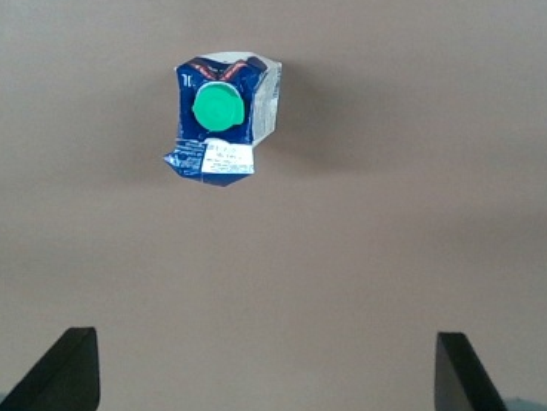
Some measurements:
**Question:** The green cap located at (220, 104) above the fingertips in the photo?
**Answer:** Yes.

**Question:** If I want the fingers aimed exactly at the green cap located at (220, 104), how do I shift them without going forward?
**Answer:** That's 4.7 cm to the left and 5.6 cm up.

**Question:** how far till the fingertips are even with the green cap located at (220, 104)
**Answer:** I'd say 22.8 cm.

